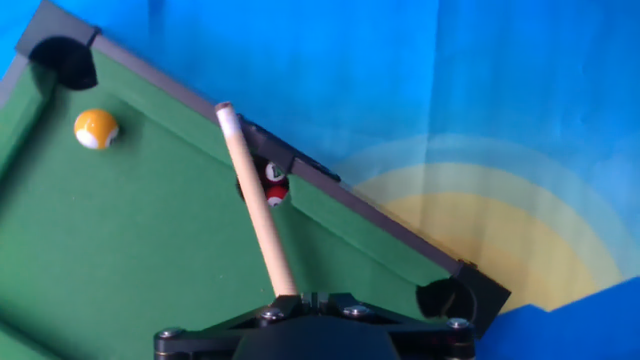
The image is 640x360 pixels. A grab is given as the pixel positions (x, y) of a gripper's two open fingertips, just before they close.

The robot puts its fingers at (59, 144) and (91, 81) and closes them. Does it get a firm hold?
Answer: No

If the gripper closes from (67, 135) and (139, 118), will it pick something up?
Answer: Yes

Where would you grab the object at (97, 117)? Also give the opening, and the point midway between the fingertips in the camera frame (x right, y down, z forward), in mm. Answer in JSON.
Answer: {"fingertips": [[104, 93], [104, 165]], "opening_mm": 47, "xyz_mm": [-144, -30, 298]}

